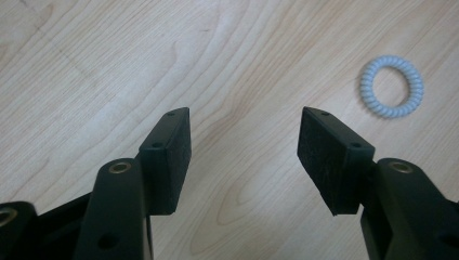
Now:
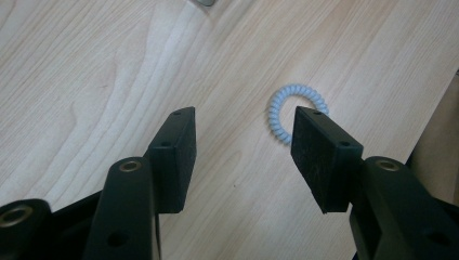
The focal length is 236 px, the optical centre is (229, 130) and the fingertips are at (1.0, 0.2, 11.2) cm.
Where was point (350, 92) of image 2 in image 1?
[445, 73]
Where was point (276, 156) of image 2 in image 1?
[362, 124]
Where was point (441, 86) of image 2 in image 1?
out of view
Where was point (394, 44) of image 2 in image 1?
out of view
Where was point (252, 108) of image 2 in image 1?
[345, 73]
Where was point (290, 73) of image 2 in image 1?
[387, 45]
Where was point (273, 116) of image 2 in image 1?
[366, 83]
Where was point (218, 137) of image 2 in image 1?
[308, 96]
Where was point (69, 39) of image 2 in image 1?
out of view
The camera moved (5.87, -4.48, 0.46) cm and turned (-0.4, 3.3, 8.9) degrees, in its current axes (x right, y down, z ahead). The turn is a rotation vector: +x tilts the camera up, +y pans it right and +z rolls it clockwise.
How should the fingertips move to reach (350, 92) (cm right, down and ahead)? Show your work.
Same point in image 1: (445, 73)
Lens distortion: small
Without the rotation = (445, 73) rotated by (0.4, -3.3, -8.9) degrees = (411, 44)
Shift in x = 411 - 350 = 61 px
Pixels from centre = 411 - 229 = 182 px
Depth = (focal length * move right - pixels from centre * move ahead) / shift = (236 * 5.87 - 182 * 0.46) / 61 = (1385.32 - 83.72) / 61 = 1301.6 / 61 = 21.3 cm
Right of the camera = (x - centre x) * depth / focal length = (350 - 229) * 21.3 / 236 = 10.9 cm
Down from the camera = (y - centre y) * depth / focal length = (92 - 130) * 21.3 / 236 = -3.4 cm
From the fingertips = (right, down, depth) - fingertips = (10.9, -3.4, 21.3) - (1.0, 0.2, 11.2) = (9.9, -3.6, 10.1) cm
Between the fingers? no
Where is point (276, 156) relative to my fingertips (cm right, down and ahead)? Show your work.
Same point in image 1: (362, 124)
Lens distortion: small
Without the rotation = (362, 124) rotated by (0.4, -3.3, -8.9) degrees = (342, 104)
Shift in x = 342 - 276 = 66 px
Pixels from centre = 342 - 229 = 113 px
Depth = (focal length * move right - pixels from centre * move ahead) / shift = (236 * 5.87 - 113 * 0.46) / 66 = (1385.32 - 51.98) / 66 = 1333.34 / 66 = 20.2 cm
Right of the camera = (x - centre x) * depth / focal length = (276 - 229) * 20.2 / 236 = 4.0 cm
Down from the camera = (y - centre y) * depth / focal length = (156 - 130) * 20.2 / 236 = 2.2 cm
From the fingertips = (right, down, depth) - fingertips = (4.0, 2.2, 20.2) - (1.0, 0.2, 11.2) = (3.0, 2.0, 9.0) cm
Between the fingers? no
